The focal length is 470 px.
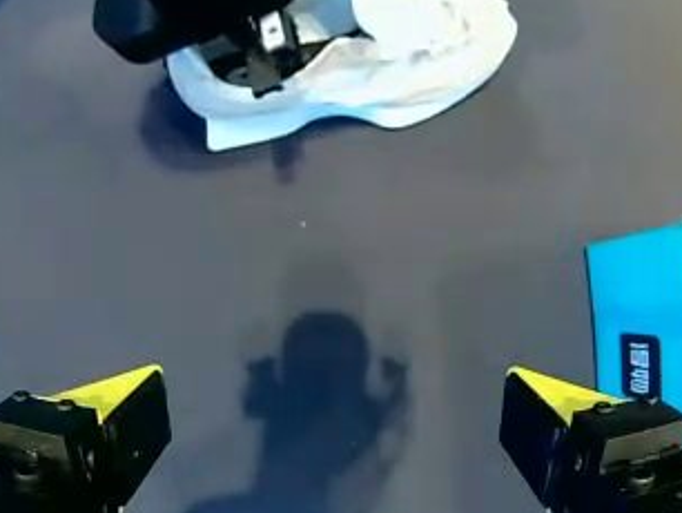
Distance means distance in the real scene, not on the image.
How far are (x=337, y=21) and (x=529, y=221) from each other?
23.2cm

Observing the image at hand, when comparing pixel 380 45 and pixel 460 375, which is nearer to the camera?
pixel 380 45

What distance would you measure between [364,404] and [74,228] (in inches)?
11.58

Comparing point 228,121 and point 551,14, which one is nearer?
point 228,121

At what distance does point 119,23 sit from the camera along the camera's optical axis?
211 millimetres

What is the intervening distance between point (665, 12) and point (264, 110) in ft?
1.61

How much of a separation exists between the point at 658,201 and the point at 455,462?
1.043ft

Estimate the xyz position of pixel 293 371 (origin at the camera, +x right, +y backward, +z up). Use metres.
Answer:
(-0.038, -0.373, -0.094)

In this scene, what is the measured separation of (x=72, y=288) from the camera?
1.213 ft

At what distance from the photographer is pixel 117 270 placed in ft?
1.22

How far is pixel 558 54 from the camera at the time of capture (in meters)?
0.40

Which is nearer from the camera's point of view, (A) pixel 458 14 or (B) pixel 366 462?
(A) pixel 458 14

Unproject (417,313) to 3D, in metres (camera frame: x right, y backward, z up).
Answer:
(0.063, -0.379, -0.047)

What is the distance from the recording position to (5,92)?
1.237 feet

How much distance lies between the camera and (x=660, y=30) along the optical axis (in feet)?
1.33

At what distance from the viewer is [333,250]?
38.0cm

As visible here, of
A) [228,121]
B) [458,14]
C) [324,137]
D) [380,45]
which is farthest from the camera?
[324,137]

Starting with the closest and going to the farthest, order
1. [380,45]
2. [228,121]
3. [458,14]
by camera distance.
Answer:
1. [380,45]
2. [458,14]
3. [228,121]

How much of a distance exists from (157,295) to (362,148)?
213mm

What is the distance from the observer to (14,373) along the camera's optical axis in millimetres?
362

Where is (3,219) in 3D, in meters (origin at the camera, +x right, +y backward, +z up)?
(-0.327, -0.370, 0.027)

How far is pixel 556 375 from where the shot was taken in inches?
14.97

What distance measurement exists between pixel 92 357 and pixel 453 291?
317 mm
